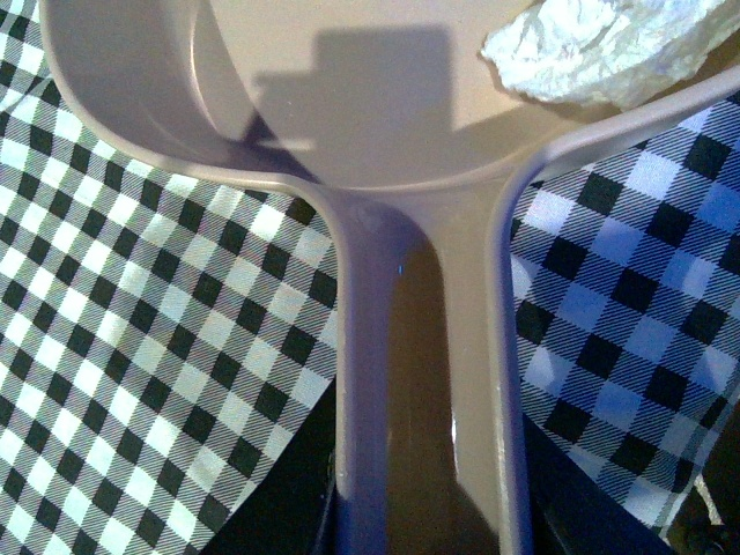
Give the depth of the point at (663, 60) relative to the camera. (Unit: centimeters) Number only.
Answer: 11.7
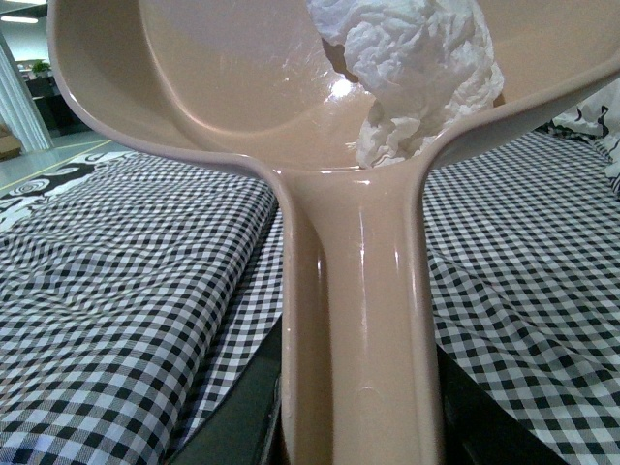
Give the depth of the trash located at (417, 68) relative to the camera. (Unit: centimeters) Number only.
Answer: 12.4
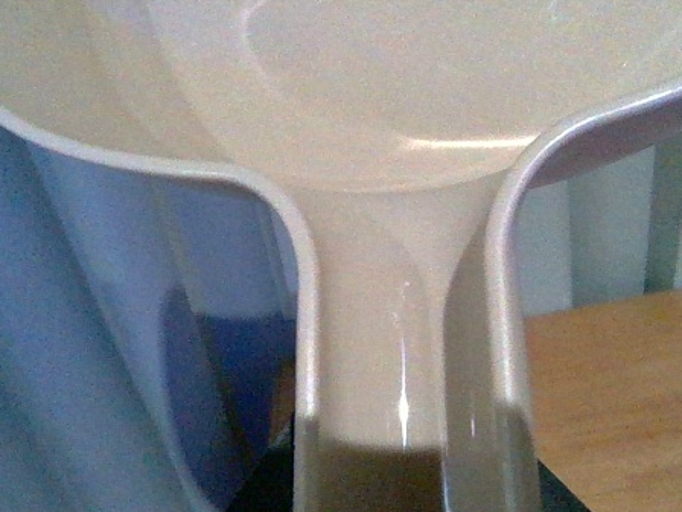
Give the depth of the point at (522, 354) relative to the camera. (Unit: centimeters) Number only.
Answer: 7.3
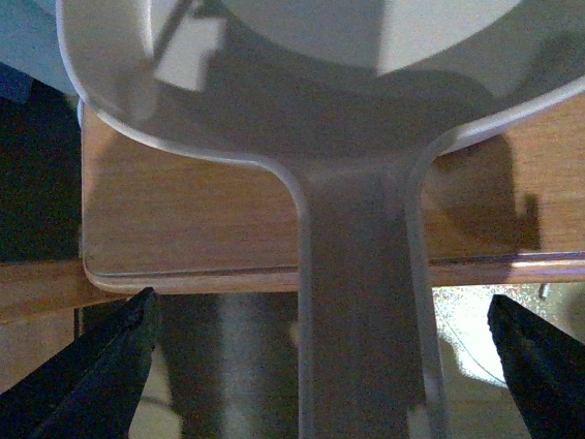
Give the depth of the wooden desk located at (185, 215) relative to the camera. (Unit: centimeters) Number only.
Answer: 19.7
